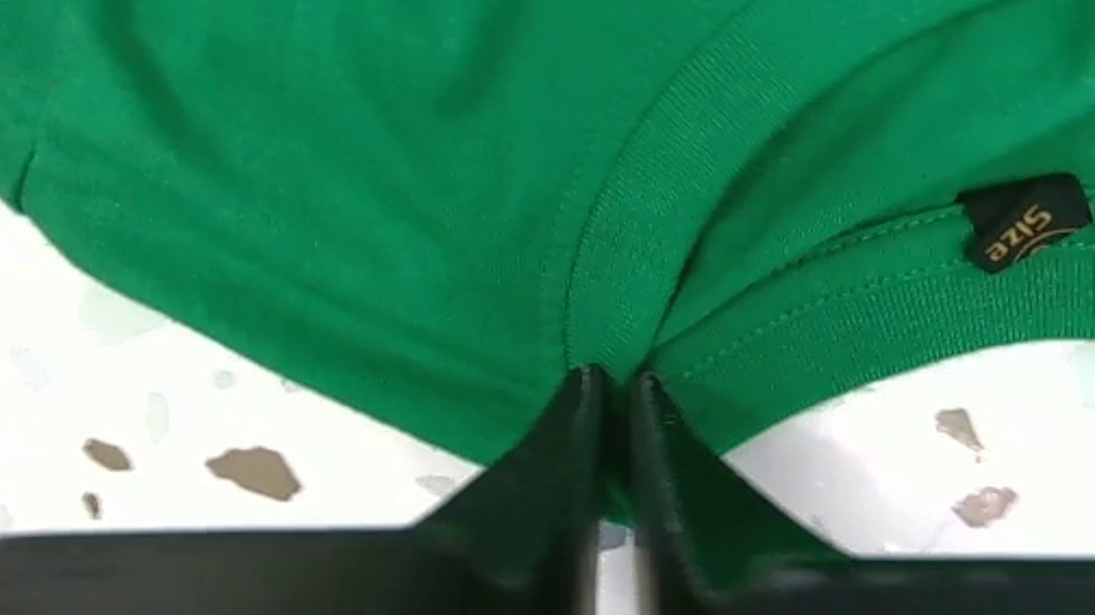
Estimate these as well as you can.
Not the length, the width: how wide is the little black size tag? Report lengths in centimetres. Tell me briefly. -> Just about 1.1 cm.
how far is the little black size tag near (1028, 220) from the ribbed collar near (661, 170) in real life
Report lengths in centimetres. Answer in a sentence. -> It's about 5.6 cm.
